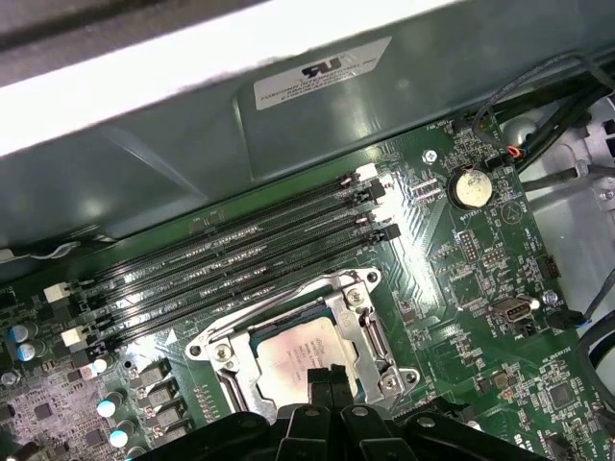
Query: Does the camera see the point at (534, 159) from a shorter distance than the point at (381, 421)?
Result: No
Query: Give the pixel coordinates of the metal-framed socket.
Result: (359, 317)
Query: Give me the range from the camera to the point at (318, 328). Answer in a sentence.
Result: Relative to the camera, the point at (318, 328) sits at a depth of 18.3 cm.
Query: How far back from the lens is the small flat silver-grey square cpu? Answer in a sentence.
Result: The distance between the camera and the small flat silver-grey square cpu comes out to 18.2 cm.
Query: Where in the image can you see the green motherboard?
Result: (460, 317)
